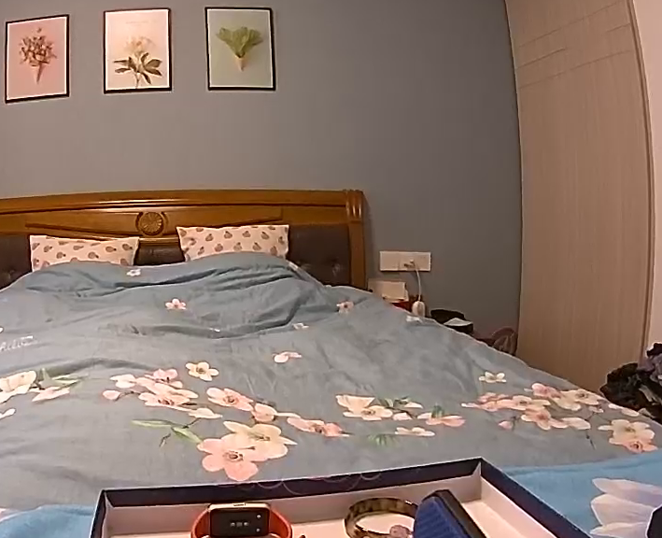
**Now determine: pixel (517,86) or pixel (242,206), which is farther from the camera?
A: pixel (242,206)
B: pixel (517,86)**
B: pixel (517,86)

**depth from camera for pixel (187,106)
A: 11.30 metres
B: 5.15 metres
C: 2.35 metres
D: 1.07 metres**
C: 2.35 metres

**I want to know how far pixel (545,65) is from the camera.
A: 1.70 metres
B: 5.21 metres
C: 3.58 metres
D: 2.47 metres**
D: 2.47 metres

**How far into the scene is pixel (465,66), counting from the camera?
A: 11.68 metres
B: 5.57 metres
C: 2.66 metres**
C: 2.66 metres

